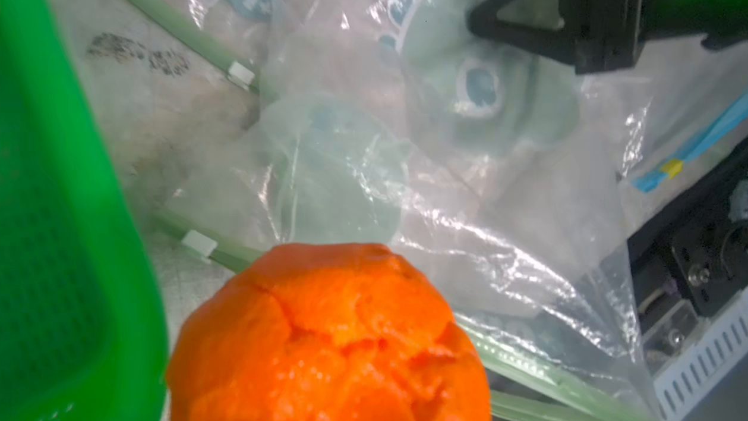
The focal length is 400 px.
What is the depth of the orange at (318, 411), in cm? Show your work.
True size ~ 5.5 cm
Edges: (171, 411), (490, 411)
Size in pixels = 490 - 171 = 319 px
Distance from the camera = focal length * true size / size in pixels = 400 * 5.5 / 319 = 6.9 cm
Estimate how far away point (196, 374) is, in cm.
6.6
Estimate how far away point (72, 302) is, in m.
0.213
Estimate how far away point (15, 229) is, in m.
0.211
